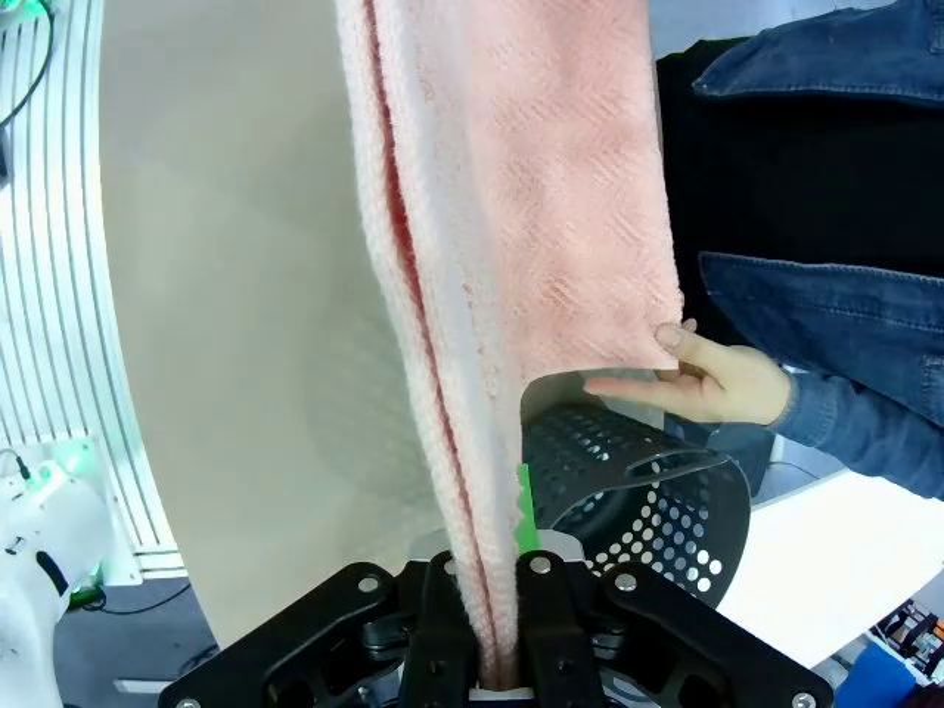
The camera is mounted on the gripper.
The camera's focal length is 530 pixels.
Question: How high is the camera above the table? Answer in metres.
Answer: 0.515 m.

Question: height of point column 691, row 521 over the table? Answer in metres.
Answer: 0.118 m.

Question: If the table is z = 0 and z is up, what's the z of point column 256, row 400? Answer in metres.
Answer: 0.000 m.

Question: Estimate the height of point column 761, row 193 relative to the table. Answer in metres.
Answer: 0.141 m.

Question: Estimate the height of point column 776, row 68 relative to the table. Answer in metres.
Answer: 0.171 m.

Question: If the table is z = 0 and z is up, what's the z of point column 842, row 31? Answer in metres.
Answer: 0.239 m.

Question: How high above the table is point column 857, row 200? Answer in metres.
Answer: 0.248 m.

